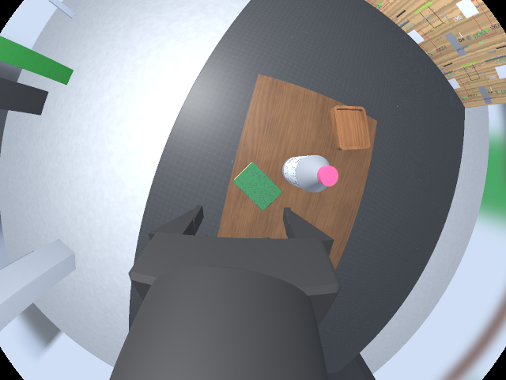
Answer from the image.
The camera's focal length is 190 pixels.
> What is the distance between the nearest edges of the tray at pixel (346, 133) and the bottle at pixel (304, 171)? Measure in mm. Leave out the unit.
90
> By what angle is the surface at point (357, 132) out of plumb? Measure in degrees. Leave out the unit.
90
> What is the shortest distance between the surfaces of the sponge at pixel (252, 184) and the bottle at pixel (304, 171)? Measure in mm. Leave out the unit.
26
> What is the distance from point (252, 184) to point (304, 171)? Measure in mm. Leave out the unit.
128
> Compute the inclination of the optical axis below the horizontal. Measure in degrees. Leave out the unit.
81
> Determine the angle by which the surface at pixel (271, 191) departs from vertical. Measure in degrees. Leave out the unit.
90
